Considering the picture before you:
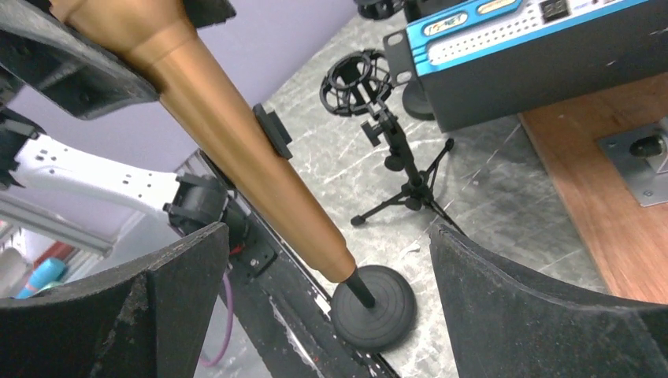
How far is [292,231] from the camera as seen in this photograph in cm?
20.1

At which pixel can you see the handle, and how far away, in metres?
(236, 134), 0.166 metres

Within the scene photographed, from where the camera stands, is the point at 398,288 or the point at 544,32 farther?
the point at 398,288

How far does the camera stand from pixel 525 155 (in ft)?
1.539

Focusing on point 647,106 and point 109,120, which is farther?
point 109,120

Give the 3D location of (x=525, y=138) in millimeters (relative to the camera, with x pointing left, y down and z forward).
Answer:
(-263, -70, 481)

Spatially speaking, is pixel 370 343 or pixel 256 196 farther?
pixel 370 343

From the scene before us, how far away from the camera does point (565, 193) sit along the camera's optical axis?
0.409 metres

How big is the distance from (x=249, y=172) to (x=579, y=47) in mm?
270

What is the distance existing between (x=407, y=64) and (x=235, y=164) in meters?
0.165

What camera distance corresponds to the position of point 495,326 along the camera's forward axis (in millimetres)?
85

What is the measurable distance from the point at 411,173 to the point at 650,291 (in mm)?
260

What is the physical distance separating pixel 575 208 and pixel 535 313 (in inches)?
15.94

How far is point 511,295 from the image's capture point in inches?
3.03

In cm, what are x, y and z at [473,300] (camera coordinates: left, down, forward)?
(-3.9, 3.3, 9.8)

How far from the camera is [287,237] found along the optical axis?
8.10 inches

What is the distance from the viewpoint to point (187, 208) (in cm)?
48.3

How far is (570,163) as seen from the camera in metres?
0.424

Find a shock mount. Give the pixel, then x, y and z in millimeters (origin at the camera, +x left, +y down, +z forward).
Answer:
[358,79], at (-20, -118, 374)
